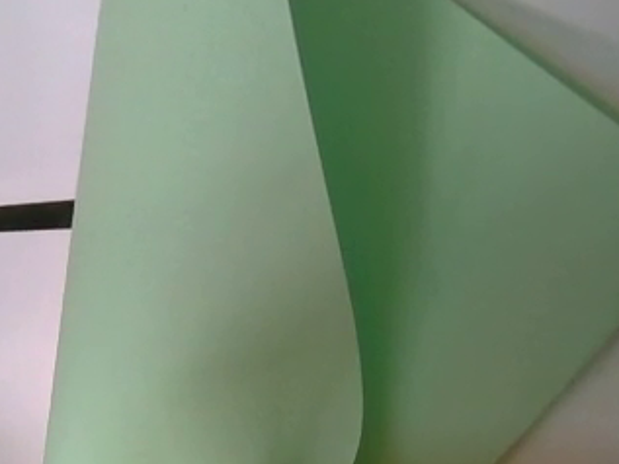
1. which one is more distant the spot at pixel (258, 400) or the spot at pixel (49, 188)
The spot at pixel (49, 188) is further away.
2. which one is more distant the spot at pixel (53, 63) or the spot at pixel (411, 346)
The spot at pixel (53, 63) is further away.
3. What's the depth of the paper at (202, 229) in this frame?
Maybe 3.3 in.
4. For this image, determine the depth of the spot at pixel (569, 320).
Maybe 2.8 in.
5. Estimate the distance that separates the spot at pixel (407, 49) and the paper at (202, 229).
approx 1.2 in
